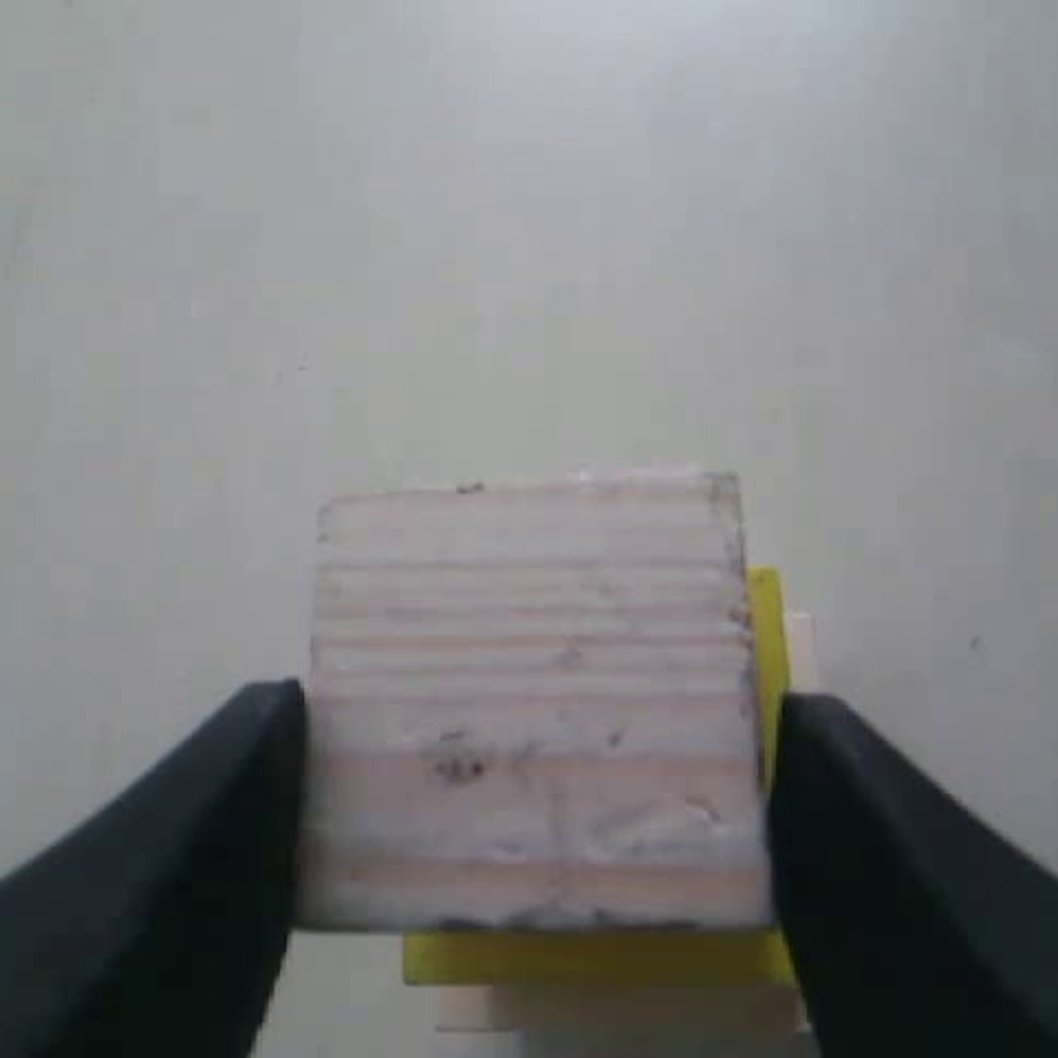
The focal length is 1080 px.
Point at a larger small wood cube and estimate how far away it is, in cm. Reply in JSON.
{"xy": [536, 710], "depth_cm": 11.4}
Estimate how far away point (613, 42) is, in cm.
39.4
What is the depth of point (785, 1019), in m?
0.20
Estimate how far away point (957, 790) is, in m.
0.28
